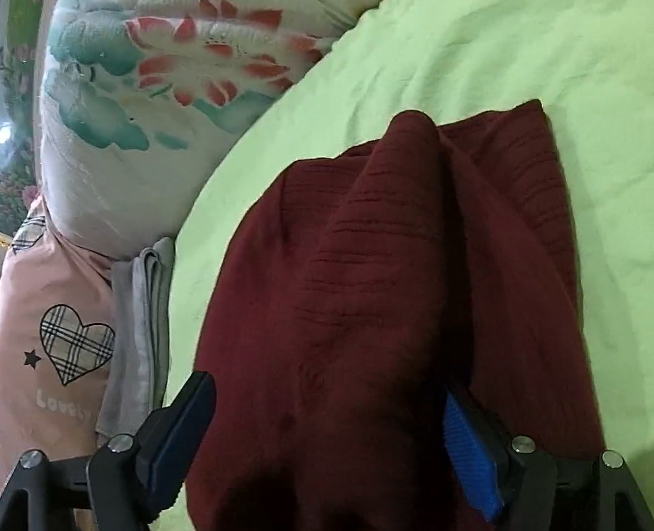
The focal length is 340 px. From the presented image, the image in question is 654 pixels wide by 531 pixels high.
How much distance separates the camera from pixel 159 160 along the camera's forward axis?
47.7cm

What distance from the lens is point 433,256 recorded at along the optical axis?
0.115 meters

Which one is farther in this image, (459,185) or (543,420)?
(459,185)

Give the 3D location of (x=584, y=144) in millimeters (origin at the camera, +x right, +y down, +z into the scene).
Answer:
(109, -53, 108)

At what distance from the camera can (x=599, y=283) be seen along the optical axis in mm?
95

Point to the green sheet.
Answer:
[603, 58]

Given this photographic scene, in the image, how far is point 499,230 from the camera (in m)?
0.123

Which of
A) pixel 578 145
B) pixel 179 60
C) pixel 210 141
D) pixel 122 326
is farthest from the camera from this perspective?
pixel 122 326

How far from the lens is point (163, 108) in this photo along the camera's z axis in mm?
392

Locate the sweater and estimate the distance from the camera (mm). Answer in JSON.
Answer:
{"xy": [409, 280], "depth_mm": 112}

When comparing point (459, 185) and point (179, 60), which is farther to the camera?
point (179, 60)

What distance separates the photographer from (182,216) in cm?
59.6

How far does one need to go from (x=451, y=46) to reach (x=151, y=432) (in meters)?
0.246

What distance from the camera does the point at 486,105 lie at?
0.526ft

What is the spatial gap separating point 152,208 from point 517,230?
0.612 metres

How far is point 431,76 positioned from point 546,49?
8.2 cm

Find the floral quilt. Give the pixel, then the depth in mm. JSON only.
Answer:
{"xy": [192, 41], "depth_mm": 310}

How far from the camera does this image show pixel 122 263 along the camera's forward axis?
2.335 feet

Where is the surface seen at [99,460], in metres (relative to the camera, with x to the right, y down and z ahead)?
(-0.054, 0.046, 0.058)

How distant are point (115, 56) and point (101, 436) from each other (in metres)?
0.756
